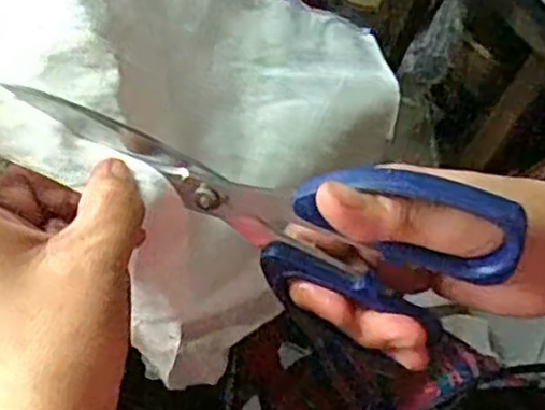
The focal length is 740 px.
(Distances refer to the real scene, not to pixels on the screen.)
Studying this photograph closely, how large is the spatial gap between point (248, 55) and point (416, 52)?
2.497ft

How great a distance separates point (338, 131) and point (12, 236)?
0.214m

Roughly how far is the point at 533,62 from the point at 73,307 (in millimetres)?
841

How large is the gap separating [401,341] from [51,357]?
13.5cm

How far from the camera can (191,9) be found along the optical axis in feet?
1.194

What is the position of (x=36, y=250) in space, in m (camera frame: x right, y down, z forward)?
(-0.073, 0.014, 0.225)

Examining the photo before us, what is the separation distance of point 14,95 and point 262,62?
15.6 centimetres

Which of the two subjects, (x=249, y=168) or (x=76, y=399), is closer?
(x=76, y=399)

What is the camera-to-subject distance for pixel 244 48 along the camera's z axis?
0.384 m

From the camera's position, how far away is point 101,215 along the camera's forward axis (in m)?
0.232

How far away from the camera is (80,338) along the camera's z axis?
21.4 centimetres

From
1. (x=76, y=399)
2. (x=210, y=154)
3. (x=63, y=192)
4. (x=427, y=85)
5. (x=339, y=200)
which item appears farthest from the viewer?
(x=427, y=85)

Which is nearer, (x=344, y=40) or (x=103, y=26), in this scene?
(x=103, y=26)

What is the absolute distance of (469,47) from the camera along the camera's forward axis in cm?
107.2

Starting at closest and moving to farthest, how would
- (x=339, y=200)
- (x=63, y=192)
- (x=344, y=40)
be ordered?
(x=339, y=200) → (x=63, y=192) → (x=344, y=40)

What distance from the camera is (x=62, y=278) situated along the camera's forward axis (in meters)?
0.219

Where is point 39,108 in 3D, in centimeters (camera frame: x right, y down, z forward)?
(-8.5, -3.6, 26.7)

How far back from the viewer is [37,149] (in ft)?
0.861

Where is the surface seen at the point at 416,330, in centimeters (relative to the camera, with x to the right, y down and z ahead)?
(5.4, 4.7, 28.2)

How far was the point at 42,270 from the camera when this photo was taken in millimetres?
218

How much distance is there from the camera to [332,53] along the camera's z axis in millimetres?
412

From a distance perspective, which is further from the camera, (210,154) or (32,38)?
(210,154)

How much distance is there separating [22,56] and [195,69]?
4.06 inches
